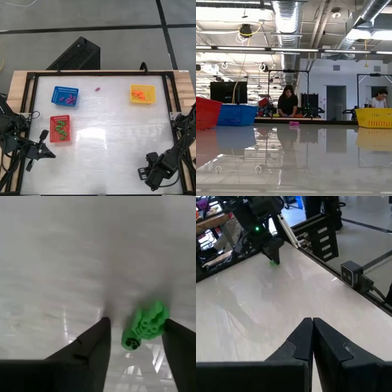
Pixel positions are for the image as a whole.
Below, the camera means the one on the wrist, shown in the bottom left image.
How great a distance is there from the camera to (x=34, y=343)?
0.12 meters

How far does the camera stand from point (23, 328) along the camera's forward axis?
121 millimetres

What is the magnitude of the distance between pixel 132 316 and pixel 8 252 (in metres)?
0.08

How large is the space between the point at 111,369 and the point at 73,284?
7.0 cm

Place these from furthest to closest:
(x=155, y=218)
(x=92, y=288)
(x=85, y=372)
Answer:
(x=92, y=288)
(x=155, y=218)
(x=85, y=372)

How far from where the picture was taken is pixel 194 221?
7.7 centimetres

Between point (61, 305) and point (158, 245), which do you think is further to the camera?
point (61, 305)

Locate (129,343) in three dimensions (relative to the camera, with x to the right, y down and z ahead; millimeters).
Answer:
(19, 30, 103)

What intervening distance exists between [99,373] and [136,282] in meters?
0.05

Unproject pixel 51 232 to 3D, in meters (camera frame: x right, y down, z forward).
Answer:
(-0.023, -0.031, 0.091)

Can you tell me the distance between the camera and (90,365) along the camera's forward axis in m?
0.06

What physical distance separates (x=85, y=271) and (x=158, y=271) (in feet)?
0.13

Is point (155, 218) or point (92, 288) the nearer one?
point (155, 218)

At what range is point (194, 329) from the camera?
0.10 meters

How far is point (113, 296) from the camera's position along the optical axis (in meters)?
0.10

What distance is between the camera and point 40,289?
10.6 cm

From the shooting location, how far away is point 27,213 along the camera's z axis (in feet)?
0.29

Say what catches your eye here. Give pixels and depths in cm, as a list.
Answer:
- green trinket [145,325]: 9.6 cm
